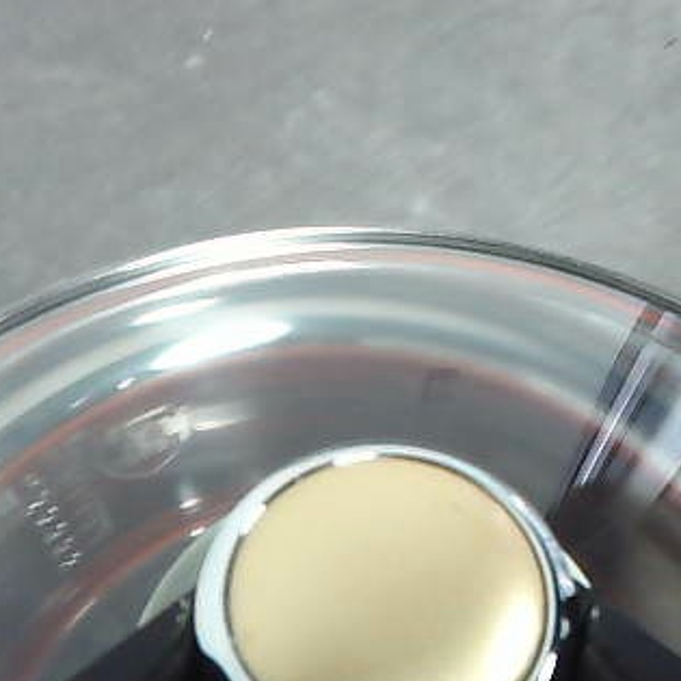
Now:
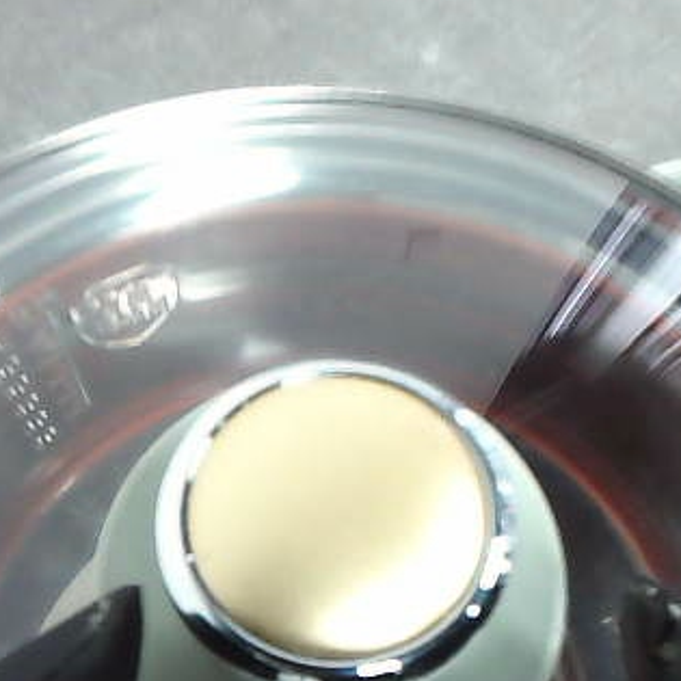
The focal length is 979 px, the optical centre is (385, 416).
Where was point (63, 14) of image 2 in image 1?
[86, 180]
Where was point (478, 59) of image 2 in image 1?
[464, 208]
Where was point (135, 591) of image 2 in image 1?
on the gripper
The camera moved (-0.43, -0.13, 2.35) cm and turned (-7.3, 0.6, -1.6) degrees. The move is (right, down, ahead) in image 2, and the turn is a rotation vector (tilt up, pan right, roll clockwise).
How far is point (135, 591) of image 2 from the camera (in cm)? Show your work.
In image 1: it moves with the camera, so can't triangulate
Depth by eye ≈ 13.1 cm
